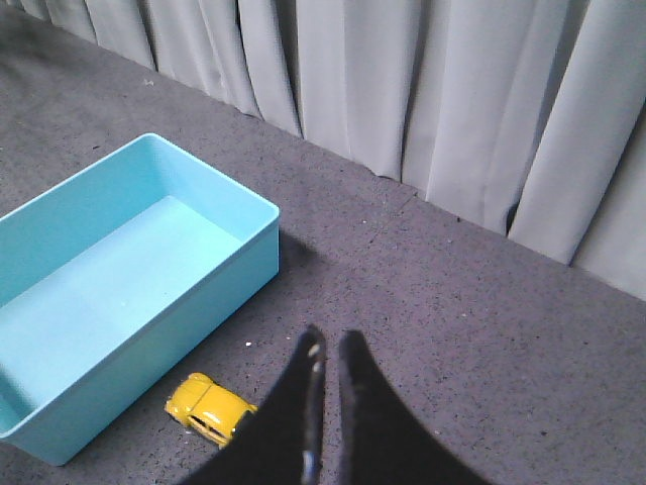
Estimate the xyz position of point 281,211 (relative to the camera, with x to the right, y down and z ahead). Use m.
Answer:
(-0.062, -0.027, 0.671)

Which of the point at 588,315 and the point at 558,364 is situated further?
the point at 588,315

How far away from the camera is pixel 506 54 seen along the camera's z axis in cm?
45.8

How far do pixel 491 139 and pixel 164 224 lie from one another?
0.421 metres

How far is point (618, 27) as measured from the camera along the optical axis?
39.0cm

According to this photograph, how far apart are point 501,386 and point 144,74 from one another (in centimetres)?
80.6

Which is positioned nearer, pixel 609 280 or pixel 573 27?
pixel 573 27

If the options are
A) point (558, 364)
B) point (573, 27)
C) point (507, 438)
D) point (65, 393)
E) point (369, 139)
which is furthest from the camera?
point (369, 139)

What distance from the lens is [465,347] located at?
526 mm

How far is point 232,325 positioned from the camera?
21.79 inches

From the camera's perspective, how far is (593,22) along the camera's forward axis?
15.71 inches

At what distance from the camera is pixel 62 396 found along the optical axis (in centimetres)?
40.1

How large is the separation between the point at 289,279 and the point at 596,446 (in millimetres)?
351

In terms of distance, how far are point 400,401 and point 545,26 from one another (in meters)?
0.441

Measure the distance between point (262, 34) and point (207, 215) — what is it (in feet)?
0.822

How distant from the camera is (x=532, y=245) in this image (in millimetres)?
600

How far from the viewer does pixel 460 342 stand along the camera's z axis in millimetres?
531

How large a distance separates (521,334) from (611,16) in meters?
0.313

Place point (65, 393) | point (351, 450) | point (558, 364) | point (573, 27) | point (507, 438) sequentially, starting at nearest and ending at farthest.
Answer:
point (351, 450) < point (65, 393) < point (573, 27) < point (507, 438) < point (558, 364)

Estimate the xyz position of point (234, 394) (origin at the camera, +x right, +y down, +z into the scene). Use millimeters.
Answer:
(-88, 155, 472)

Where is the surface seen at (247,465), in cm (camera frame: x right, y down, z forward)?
(-1.1, 3.1, 6.7)

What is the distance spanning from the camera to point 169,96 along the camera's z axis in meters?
0.873

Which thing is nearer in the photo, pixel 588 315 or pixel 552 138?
pixel 552 138
